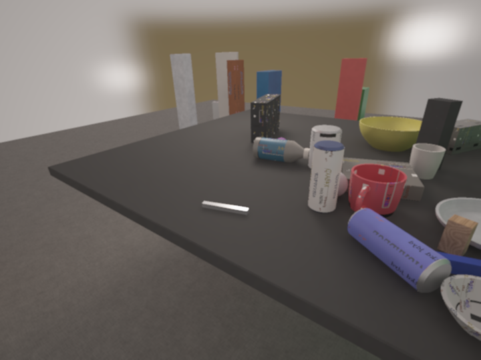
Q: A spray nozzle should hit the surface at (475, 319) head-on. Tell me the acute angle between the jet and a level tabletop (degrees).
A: 90
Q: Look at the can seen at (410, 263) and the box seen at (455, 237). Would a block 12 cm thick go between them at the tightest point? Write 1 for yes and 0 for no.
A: 0
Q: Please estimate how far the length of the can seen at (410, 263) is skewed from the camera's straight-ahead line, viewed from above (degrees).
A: 18
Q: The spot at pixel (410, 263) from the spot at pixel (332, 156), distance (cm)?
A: 20
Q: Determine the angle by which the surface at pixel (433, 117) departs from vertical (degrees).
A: 0
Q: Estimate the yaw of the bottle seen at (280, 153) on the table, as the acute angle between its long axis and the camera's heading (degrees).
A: 63
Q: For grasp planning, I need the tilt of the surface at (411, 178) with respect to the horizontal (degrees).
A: 0
